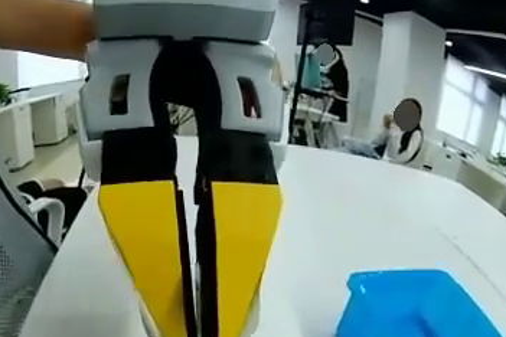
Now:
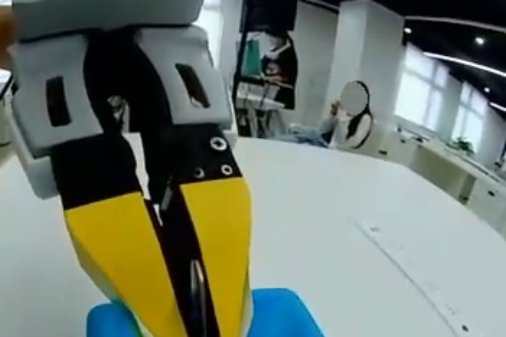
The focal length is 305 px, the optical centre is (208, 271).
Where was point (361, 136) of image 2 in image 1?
[412, 151]
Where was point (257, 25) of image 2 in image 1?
[315, 38]
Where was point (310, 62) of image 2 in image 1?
[358, 75]
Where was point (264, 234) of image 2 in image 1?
[386, 235]
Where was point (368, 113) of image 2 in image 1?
[418, 129]
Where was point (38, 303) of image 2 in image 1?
hidden
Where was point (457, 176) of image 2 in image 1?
[499, 192]
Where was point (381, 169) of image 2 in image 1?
[443, 185]
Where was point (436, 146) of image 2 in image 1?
[478, 161]
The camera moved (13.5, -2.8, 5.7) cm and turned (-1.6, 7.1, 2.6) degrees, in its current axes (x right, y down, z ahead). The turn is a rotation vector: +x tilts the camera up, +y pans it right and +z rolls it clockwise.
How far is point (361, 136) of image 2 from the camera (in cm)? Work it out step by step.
Same point in image 1: (412, 151)
Lens distortion: too large to triangulate
Depth ≈ 183.6 cm
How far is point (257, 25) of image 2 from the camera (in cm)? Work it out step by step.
Same point in image 1: (315, 38)
Lens distortion: too large to triangulate
Depth ≈ 143.1 cm
